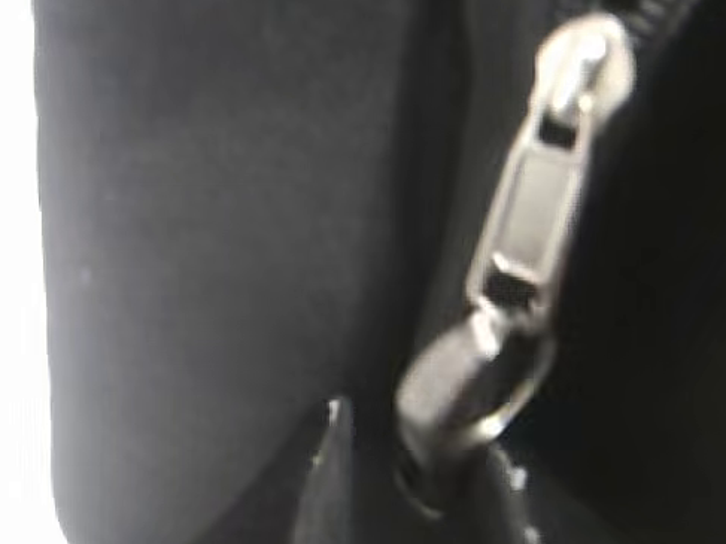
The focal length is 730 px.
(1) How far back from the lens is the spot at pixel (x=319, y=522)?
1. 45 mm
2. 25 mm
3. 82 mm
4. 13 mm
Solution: 3.
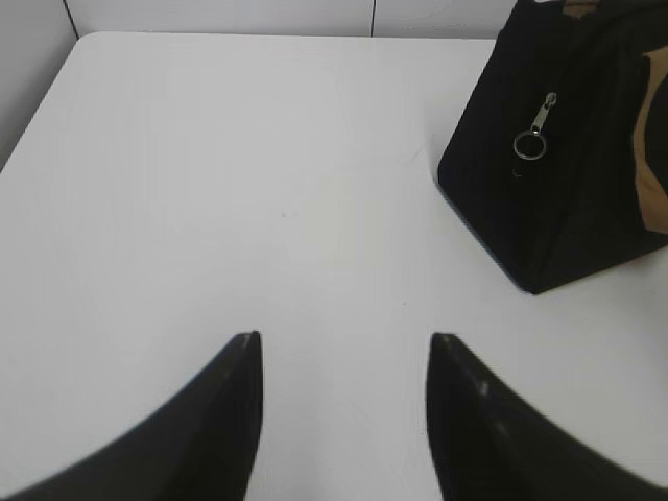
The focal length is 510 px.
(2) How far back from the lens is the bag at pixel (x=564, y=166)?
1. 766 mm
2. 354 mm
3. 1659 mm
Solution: 2.
